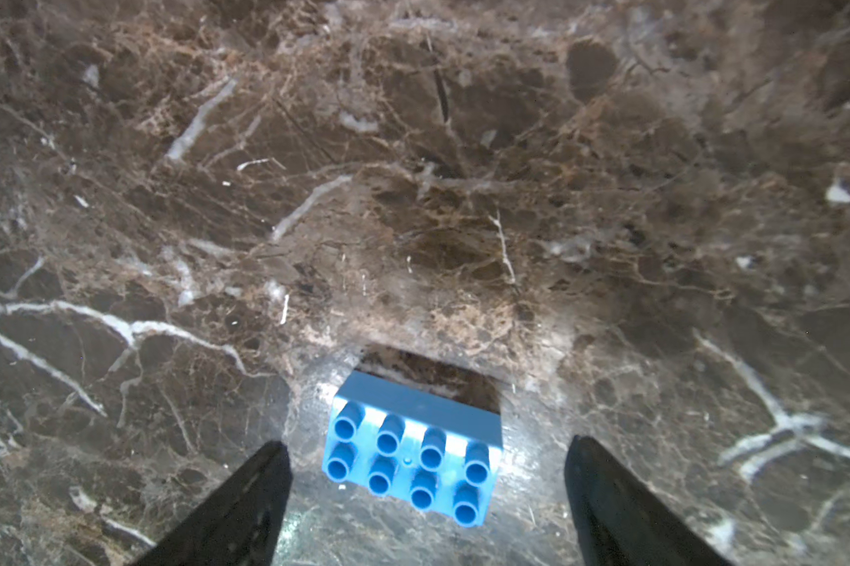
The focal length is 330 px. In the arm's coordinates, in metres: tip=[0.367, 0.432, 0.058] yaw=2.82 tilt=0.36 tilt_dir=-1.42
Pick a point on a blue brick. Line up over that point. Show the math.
Blue brick: at (413, 445)
Spot straight below the gripper: (449, 385)
Gap right in the picture ≈ -0.011 m
Gap up in the picture ≈ -0.014 m
Picture right, in the arm's axes = (cos(yaw), sin(yaw)) = (cos(2.82), sin(2.82)) = (-0.949, 0.316)
Picture up, in the arm's axes = (-sin(yaw), cos(yaw)) = (-0.316, -0.949)
Move = gap right · picture right + gap up · picture up = -0.011 · (-0.949, 0.316) + (-0.014) · (-0.316, -0.949) = (0.015, 0.010) m
Goal = tip + move = (0.367, 0.432) + (0.015, 0.010) = (0.382, 0.442) m
Length of the move = √(0.015² + 0.010²) = 0.018 m
Lined up before moving (within 0.02 m)? 0.018 < 0.02, so yes
